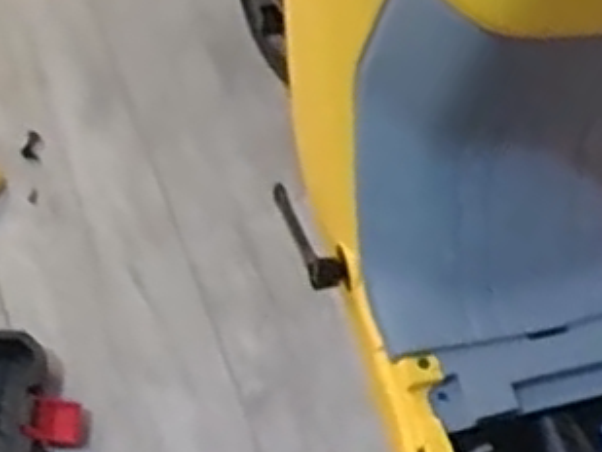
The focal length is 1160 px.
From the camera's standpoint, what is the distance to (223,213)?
114.6cm

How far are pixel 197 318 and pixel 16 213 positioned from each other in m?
0.224

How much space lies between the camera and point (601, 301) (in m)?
0.853

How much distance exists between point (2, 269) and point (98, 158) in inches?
5.85

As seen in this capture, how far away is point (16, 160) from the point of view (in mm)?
1244

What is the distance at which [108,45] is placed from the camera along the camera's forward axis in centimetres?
134.2

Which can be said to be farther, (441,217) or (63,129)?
(63,129)

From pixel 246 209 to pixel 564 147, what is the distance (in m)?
0.435

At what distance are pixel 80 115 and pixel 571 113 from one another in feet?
2.243

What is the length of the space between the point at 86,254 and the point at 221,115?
20.0 cm

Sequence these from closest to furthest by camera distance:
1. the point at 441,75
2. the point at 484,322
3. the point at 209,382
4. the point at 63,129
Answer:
the point at 441,75 < the point at 484,322 < the point at 209,382 < the point at 63,129

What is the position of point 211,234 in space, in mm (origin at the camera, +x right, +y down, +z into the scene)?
(-88, 9, 1145)

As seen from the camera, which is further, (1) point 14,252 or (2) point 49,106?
(2) point 49,106

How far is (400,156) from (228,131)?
1.491ft

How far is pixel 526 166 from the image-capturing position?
0.786 m

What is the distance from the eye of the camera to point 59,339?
113.4 cm

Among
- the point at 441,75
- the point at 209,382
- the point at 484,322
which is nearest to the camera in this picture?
the point at 441,75

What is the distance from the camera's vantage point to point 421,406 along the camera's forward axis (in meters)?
0.826

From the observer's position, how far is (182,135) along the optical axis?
1195mm

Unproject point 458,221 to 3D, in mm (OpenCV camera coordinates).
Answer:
(109, -3, 805)

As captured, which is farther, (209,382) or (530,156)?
(209,382)

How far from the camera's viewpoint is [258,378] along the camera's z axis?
111.1cm

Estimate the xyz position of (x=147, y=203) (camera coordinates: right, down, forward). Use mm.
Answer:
(-151, -22, 1146)
